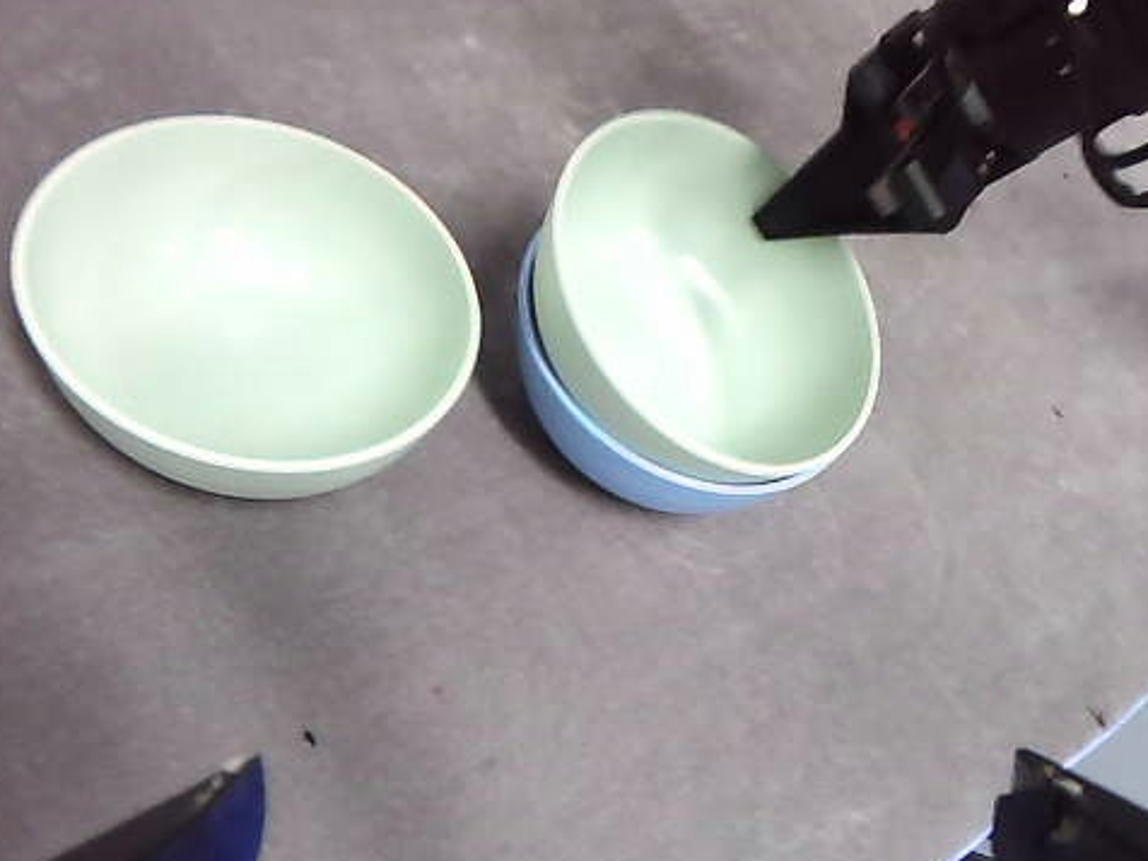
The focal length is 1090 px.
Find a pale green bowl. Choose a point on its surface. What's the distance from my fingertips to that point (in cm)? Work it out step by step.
Where the fingertips would meet: pixel (646, 833), depth ≈ 12.3 cm
Pale green bowl: pixel (705, 290), depth ≈ 45.1 cm
Ahead = object depth - fingertip depth = 45.1 - 12.3 = 32.8 cm
Right of the fingertips ≈ 2.7 cm
Down from the fingertips ≈ -14.5 cm
Distance = sqrt(ahead^2 + right^2 + down^2) = sqrt(32.8^2 + 2.7^2 + (-14.5)^2) = 36.0 cm
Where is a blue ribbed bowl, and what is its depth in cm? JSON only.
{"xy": [575, 408], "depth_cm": 36.7}
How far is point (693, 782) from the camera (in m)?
0.383
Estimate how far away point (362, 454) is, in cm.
32.9
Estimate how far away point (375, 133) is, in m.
0.464
